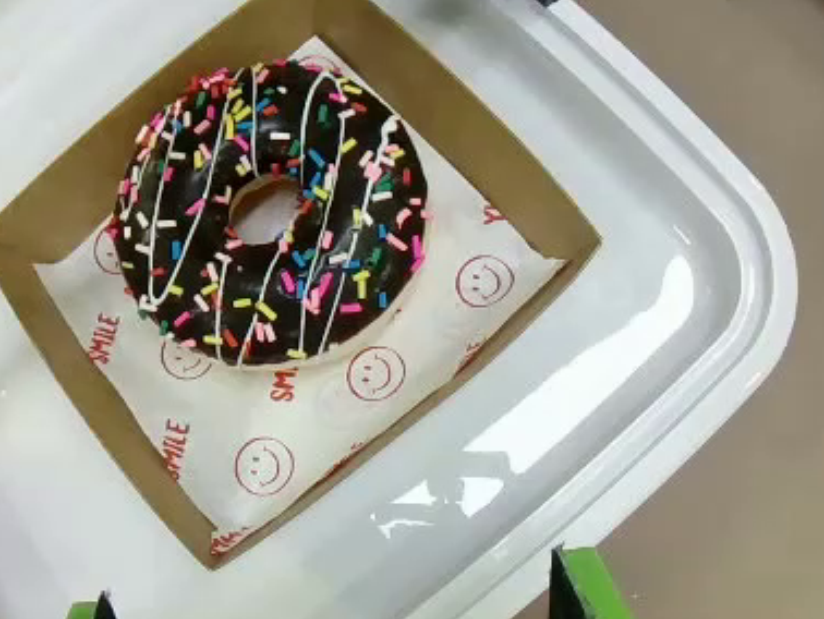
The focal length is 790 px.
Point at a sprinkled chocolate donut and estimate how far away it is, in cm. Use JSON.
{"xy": [277, 301], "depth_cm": 21.1}
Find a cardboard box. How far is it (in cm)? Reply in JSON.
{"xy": [306, 3], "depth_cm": 24.3}
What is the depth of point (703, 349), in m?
0.213
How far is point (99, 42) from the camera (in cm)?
27.8
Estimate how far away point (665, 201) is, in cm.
22.2
